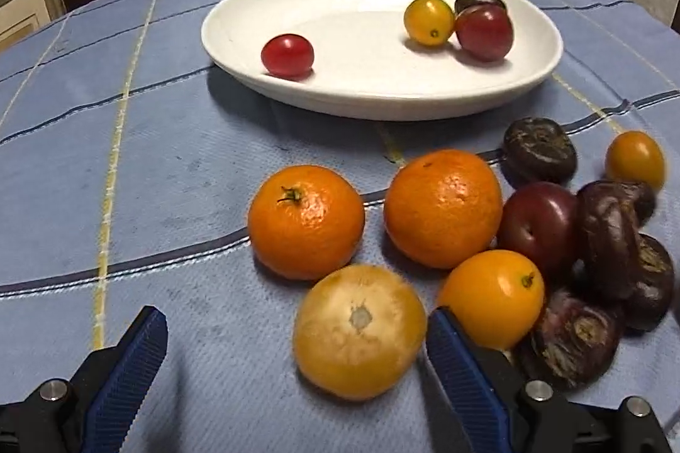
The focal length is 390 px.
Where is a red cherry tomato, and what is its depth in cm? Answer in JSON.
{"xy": [287, 54], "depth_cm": 21.5}
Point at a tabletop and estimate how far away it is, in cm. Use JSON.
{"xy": [50, 188], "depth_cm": 21.6}
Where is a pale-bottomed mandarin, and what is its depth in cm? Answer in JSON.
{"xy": [359, 333], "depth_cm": 10.5}
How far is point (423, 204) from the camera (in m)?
0.127
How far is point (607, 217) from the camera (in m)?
0.094
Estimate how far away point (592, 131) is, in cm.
18.5
